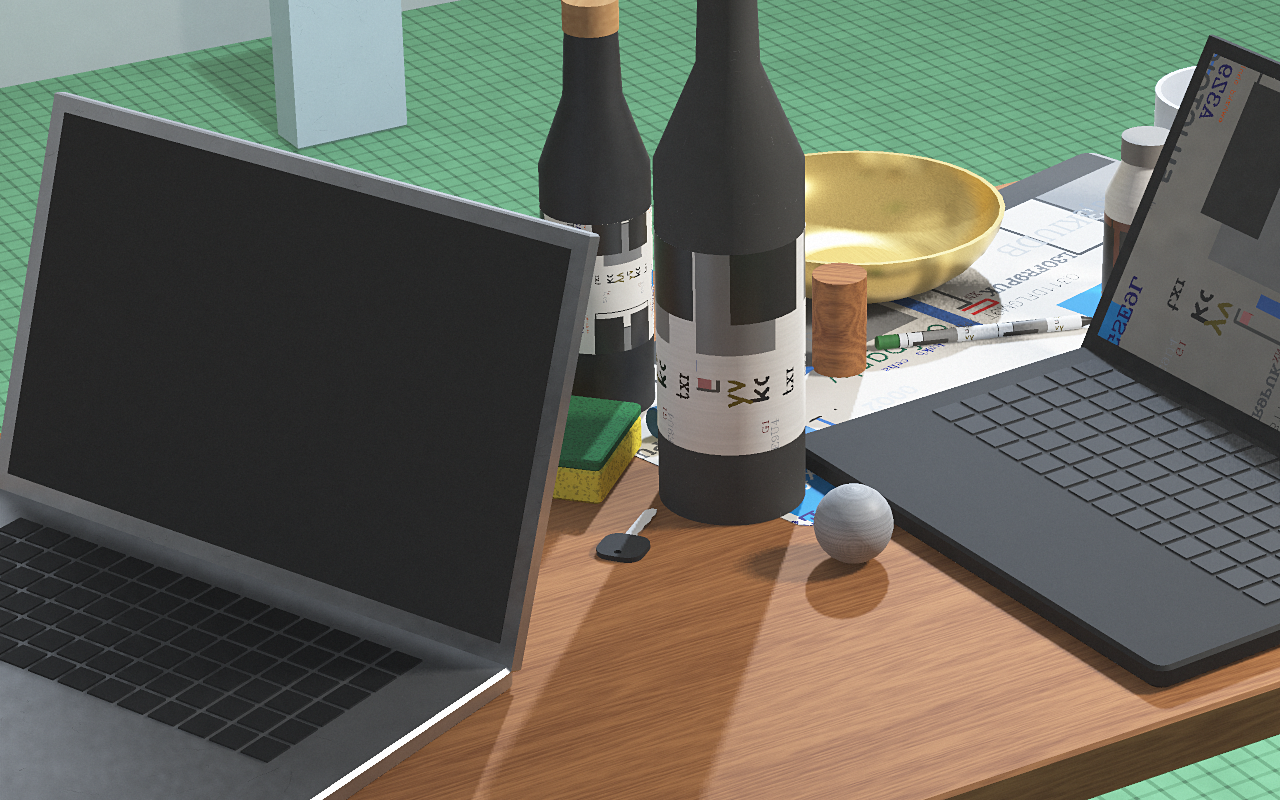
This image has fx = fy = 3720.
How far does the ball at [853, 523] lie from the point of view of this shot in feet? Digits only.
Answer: 6.0
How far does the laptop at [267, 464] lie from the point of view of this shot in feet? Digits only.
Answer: 6.0
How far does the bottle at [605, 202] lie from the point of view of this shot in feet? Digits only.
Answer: 6.4
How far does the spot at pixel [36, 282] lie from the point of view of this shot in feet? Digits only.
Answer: 6.2
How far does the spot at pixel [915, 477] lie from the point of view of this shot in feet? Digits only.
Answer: 6.3
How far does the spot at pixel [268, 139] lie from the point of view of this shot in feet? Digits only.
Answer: 14.3
